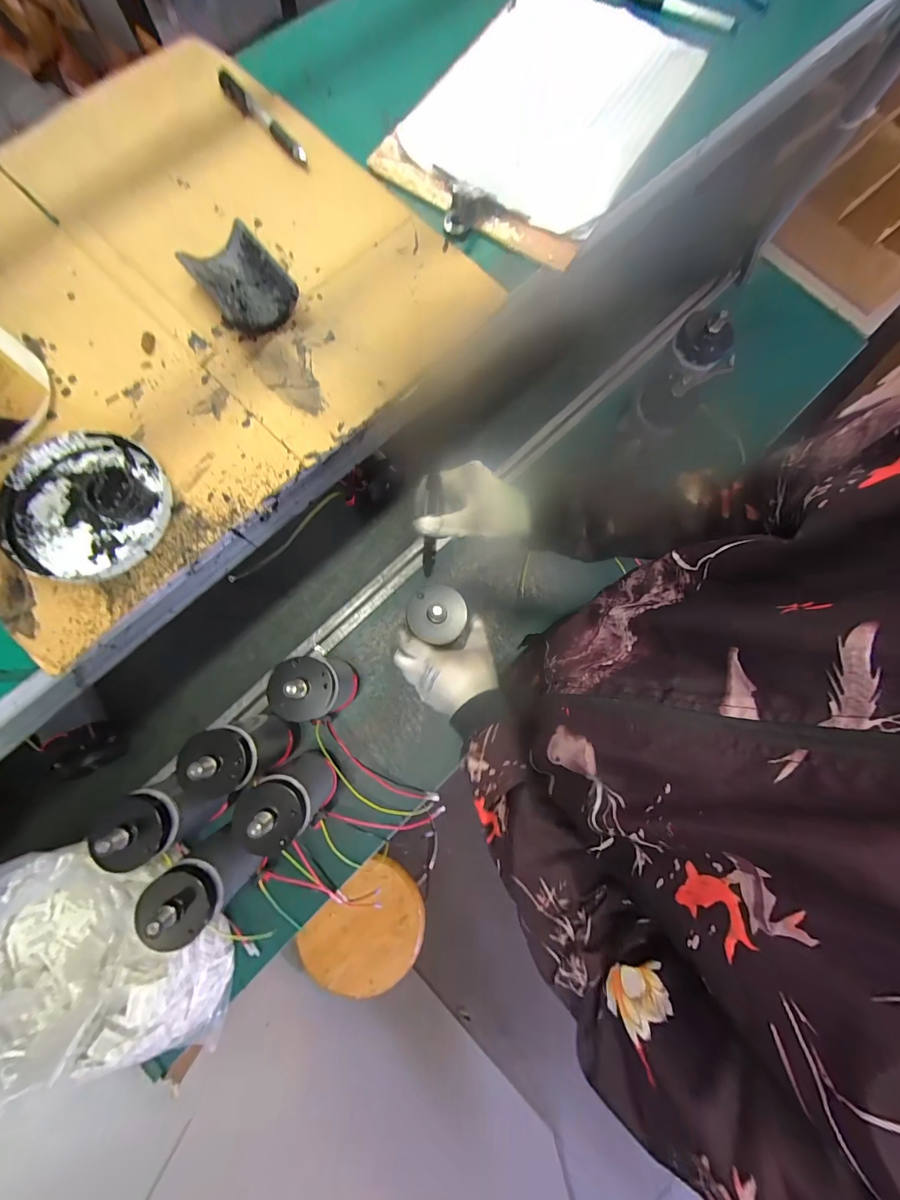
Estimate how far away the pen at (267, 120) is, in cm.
43.7
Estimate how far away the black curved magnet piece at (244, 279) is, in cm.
35.9
